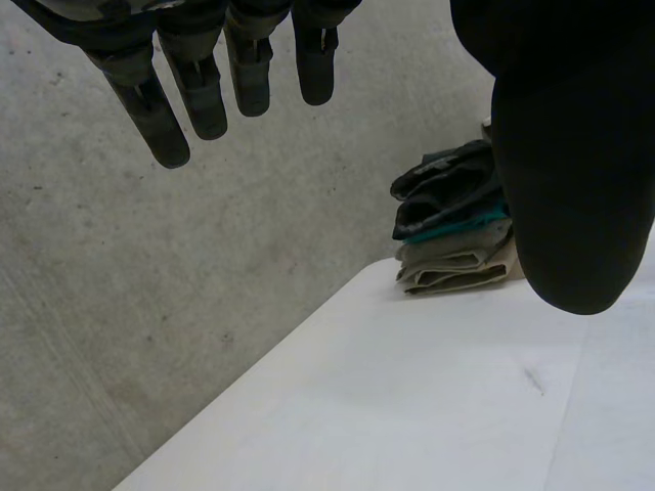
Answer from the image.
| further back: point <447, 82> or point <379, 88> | Point <447, 82> |
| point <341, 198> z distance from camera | 100.3 centimeters |
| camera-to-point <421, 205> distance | 59.6 centimeters |
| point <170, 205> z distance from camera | 69.8 centimeters |
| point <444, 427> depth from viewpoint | 39.1 centimeters |
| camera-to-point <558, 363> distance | 40.3 centimeters |
